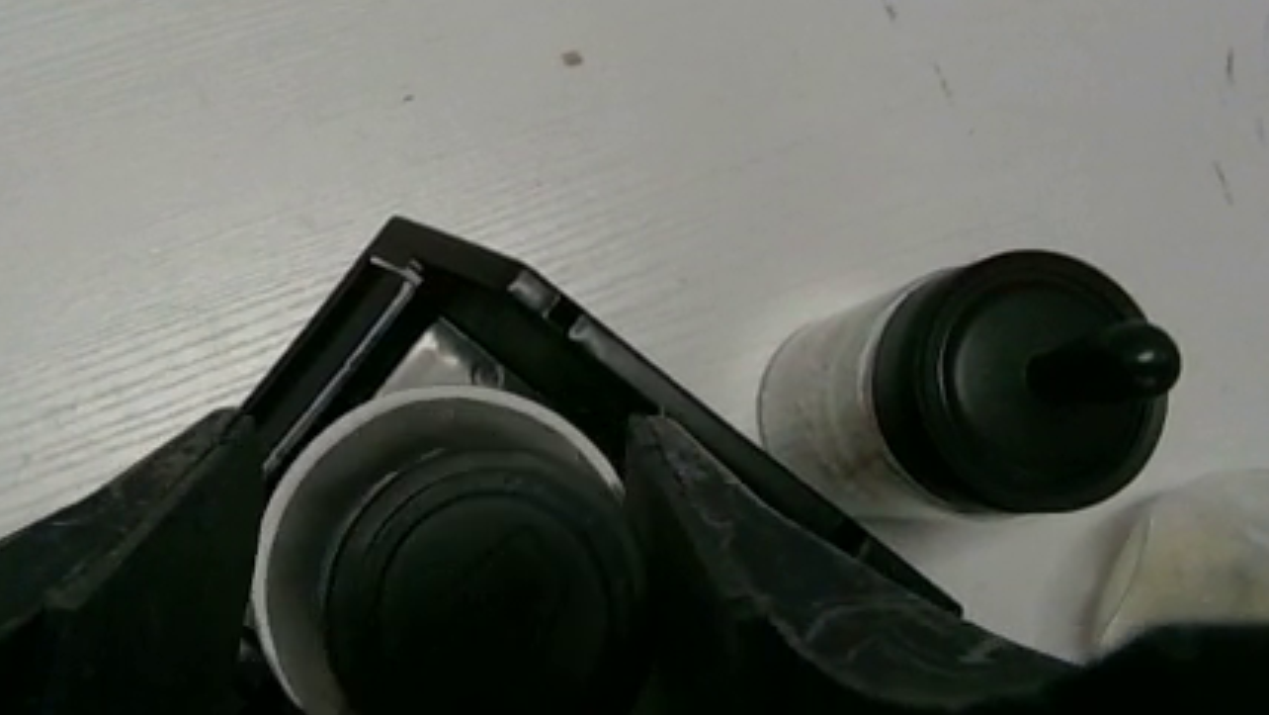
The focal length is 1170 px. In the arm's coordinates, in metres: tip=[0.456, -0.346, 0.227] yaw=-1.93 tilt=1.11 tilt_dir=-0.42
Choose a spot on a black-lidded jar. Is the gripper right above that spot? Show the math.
Black-lidded jar: pixel (994, 390)
Where the gripper would land: (387, 512)
Error right in the image: about 0.132 m
Error up in the image: about 0.023 m
Image right, in the arm's axes = (cos(yaw), sin(yaw)) = (cos(-1.93), sin(-1.93)) = (-0.352, -0.936)
Image up, in the arm's axes = (-sin(yaw), cos(yaw)) = (0.936, -0.352)
Move = error right * image right + error up * image up = 0.132 * (-0.352, -0.936) + 0.023 * (0.936, -0.352) = (-0.025, -0.132) m
New position = tip + move = (0.456, -0.346) + (-0.025, -0.132) = (0.431, -0.478) m
Distance to move = sqrt((-0.025)^2 + (-0.132)^2) = 0.134 m
Lined up (within 0.02 m)? 0.134 >= 0.02, so no
